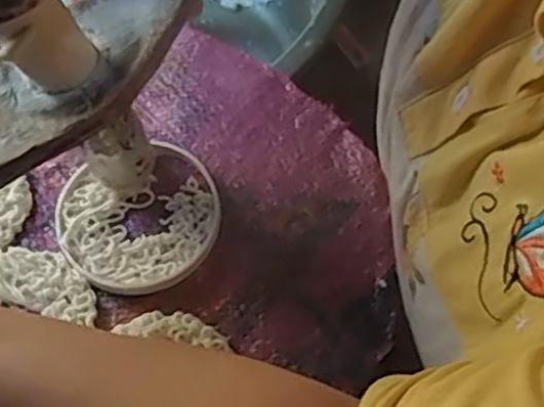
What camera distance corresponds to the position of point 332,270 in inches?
13.82

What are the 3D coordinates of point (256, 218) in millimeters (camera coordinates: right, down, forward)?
(-8, 8, 373)

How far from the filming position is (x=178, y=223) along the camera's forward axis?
1.237 ft

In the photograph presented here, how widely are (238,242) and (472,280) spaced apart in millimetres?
150

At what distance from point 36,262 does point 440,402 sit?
24.6cm

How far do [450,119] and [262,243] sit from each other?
121 millimetres

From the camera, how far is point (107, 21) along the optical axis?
1.075 feet

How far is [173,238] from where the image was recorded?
1.222 feet

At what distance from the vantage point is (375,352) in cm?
32.5

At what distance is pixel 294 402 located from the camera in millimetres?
243

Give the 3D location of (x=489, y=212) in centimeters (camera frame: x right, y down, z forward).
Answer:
(7.7, 0.3, 24.8)

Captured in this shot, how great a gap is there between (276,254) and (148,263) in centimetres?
6.6

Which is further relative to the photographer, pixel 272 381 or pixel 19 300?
pixel 19 300

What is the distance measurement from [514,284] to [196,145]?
224mm

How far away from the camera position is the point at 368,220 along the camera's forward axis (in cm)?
36.1

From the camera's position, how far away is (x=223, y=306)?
1.161ft

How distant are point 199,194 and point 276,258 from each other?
58 millimetres

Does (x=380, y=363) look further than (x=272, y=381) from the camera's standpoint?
Yes

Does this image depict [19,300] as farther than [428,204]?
Yes

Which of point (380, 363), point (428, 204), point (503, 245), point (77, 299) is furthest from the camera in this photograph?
point (77, 299)

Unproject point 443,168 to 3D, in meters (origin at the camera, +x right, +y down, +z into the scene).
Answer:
(0.069, -0.014, 0.283)

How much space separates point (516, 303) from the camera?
22.6cm

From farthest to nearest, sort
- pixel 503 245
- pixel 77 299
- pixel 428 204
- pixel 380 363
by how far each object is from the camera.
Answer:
pixel 77 299 > pixel 380 363 > pixel 428 204 > pixel 503 245
